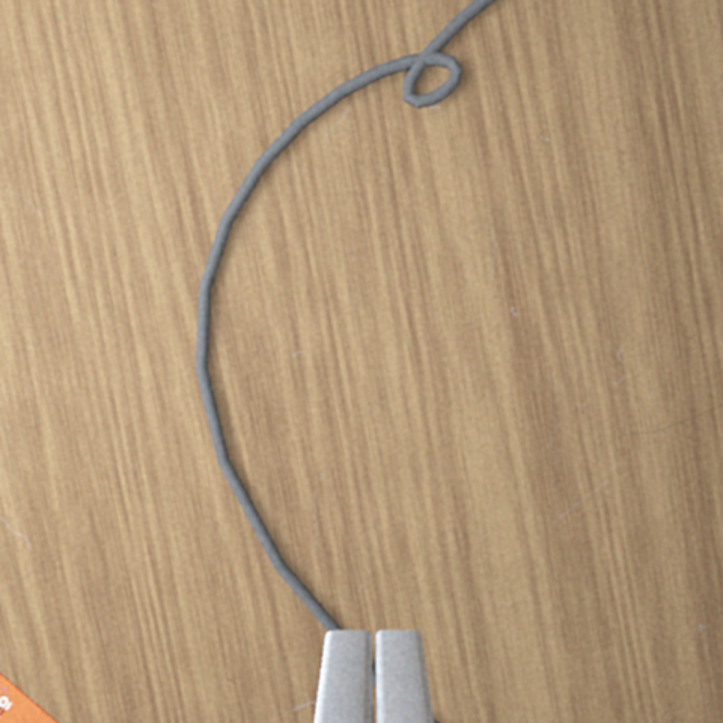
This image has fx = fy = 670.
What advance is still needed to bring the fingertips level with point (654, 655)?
18.7 centimeters
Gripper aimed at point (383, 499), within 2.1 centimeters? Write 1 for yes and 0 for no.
0
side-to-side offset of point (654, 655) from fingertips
right 12.6 centimeters
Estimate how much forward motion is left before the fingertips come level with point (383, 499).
19.4 centimeters
